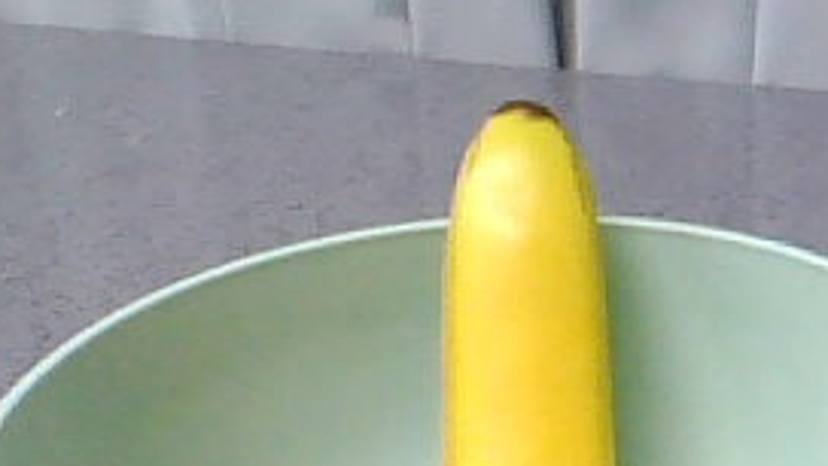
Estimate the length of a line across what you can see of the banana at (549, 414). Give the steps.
Real span ~ 3.7 cm
Opposite edges: (446, 421), (610, 410)
Span in pixels = sqrt((610 - 446)**2 + (421 - 410)**2) = 164 px
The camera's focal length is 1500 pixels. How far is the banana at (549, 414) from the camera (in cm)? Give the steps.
Distance = focal length * real span / span in pixels = 1500 * 3.7 / 164 = 33.8 cm
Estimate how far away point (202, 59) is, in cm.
84.4
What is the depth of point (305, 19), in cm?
85.5
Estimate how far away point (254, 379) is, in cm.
36.1
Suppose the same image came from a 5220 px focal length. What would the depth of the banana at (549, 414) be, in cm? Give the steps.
Distance = focal length * real span / span in pixels = 5220 * 3.7 / 164 = 117.8 cm
